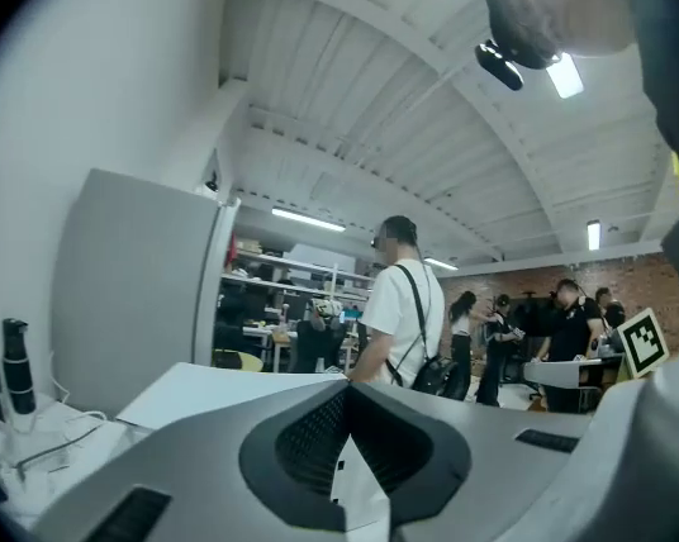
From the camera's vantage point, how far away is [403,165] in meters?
2.03

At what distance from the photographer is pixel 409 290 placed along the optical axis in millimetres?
665

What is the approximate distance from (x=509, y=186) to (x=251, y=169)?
3468 mm

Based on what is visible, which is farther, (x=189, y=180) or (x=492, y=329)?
(x=492, y=329)

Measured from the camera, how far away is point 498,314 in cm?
191.0

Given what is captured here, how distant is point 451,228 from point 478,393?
8.527ft

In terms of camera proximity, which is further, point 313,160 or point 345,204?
point 345,204

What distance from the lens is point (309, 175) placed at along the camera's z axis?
2498 mm

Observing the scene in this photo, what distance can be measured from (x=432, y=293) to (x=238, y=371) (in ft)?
2.35

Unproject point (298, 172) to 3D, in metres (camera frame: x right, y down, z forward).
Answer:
(-0.573, -1.348, 2.471)

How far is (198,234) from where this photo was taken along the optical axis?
516 millimetres

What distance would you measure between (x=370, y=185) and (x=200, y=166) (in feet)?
6.11

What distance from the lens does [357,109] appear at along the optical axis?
4.737 ft

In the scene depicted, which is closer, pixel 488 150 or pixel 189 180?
pixel 189 180

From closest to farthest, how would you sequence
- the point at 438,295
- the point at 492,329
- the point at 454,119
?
the point at 438,295
the point at 454,119
the point at 492,329

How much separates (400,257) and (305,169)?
2.14 metres

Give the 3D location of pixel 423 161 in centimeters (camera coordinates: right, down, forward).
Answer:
(93.6, -126.2, 190.2)

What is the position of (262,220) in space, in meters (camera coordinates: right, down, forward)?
(-1.442, -0.945, 3.456)

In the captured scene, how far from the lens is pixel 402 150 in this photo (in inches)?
71.47

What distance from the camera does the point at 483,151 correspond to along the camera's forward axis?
1.50 metres

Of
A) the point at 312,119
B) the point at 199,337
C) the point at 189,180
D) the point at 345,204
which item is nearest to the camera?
the point at 199,337

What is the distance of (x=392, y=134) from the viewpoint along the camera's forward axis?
1.65 m

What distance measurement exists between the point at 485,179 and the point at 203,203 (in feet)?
8.94
